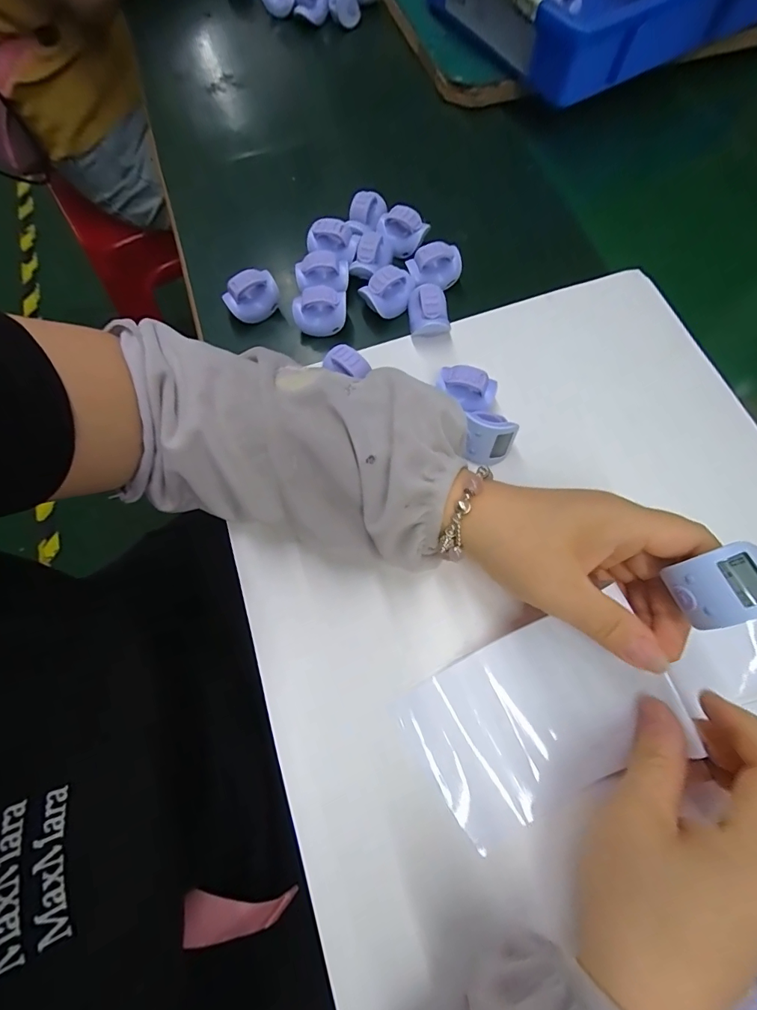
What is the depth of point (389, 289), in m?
0.32
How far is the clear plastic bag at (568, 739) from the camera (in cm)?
23.1
